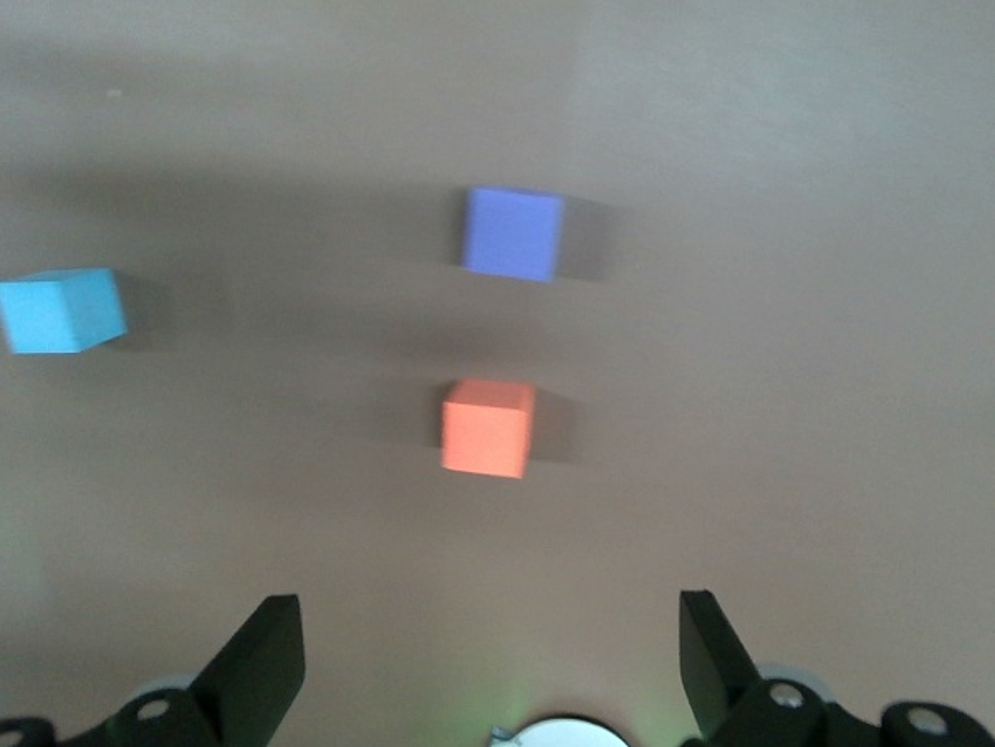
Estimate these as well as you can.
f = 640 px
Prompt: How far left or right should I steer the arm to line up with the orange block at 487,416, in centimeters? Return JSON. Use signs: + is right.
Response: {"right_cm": -2.3}

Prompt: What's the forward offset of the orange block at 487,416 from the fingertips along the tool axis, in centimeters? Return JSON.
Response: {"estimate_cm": 34.9}

